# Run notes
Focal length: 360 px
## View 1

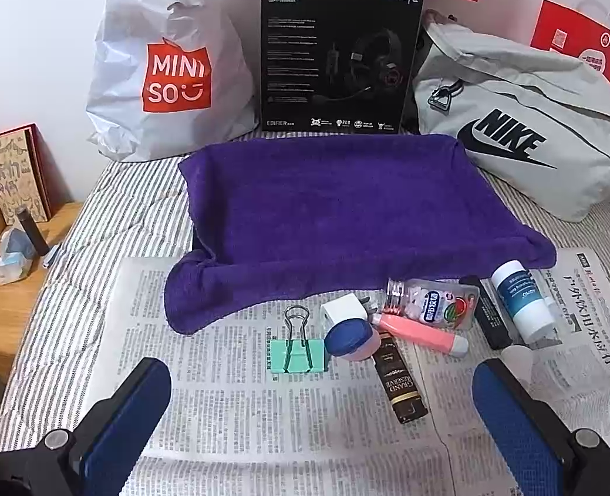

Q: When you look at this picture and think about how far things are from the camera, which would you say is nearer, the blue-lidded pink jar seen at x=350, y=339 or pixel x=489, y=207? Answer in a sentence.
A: The blue-lidded pink jar seen at x=350, y=339 is nearer the lens.
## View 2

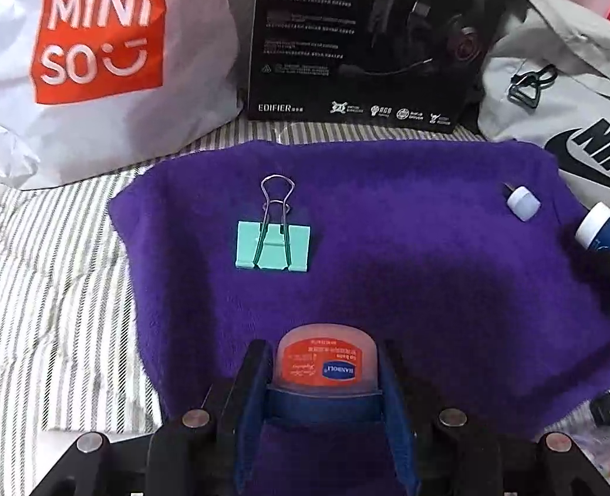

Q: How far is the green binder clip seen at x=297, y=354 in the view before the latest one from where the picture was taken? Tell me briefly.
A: Depth: 265 mm.
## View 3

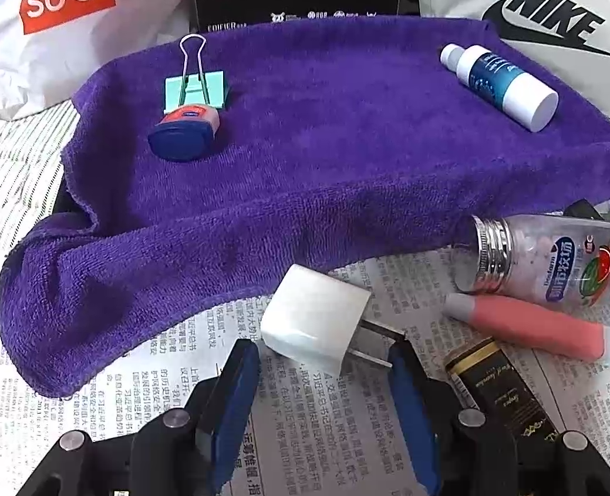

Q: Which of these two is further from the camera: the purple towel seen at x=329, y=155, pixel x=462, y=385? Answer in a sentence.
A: The purple towel seen at x=329, y=155 is farther.
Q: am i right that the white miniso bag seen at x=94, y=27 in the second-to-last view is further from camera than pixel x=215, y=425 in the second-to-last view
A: yep
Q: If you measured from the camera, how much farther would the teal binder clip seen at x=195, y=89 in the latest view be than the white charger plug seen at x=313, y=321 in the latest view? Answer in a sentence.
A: That's about 105 mm.
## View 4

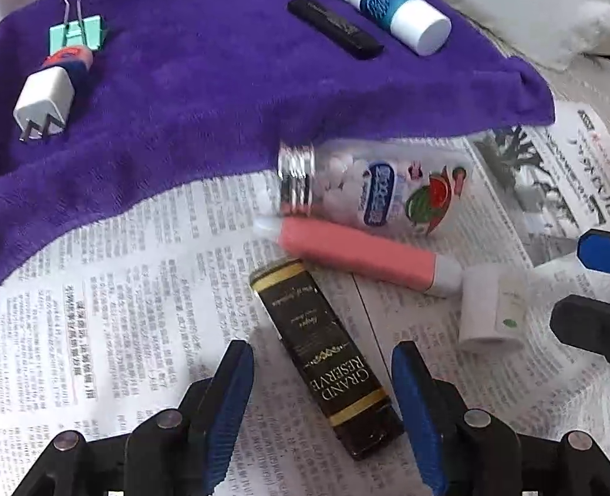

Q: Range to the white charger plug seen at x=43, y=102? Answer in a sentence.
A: I'd say 138 mm.
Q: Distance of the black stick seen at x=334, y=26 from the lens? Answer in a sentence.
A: It's roughly 207 mm from the lens.
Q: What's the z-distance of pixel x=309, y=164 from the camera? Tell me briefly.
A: Roughly 132 mm from the viewpoint.
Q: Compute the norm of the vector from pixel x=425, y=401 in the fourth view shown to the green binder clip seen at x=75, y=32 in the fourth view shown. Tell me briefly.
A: Estimated: 282 mm.
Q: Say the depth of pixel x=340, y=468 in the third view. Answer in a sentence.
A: The camera is 101 mm from pixel x=340, y=468 in the third view.
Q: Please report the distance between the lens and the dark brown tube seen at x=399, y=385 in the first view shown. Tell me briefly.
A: Somewhere near 249 mm.
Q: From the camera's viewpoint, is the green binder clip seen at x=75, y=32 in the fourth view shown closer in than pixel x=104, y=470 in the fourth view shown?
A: nope
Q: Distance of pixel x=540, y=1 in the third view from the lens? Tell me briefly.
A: Maybe 228 mm.
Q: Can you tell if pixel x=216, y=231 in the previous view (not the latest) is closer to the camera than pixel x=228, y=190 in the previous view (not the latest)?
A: yep
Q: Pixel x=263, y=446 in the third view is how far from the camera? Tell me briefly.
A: Around 106 mm.
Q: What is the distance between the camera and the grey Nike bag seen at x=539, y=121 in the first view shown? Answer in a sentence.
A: It's about 377 mm away.
